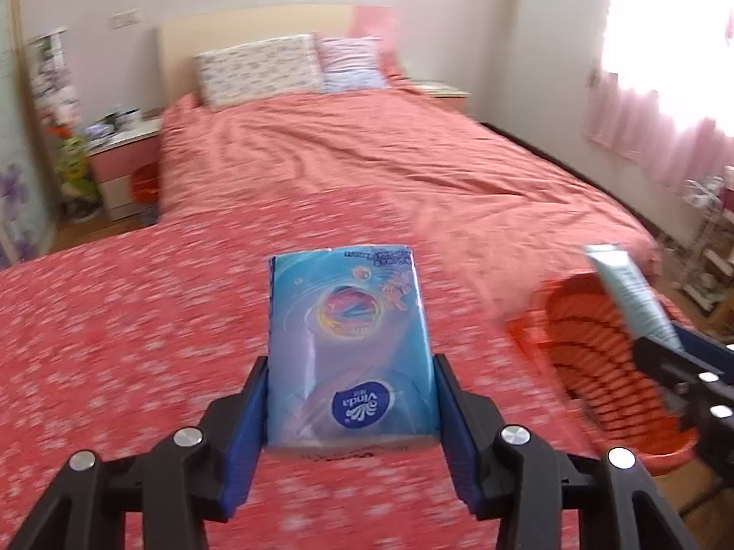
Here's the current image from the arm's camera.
[request] Relative to the camera, where is the blue tissue pack? Axes are x right, y down, z forward; units are mm.
[reply] (-1, 25, 108)
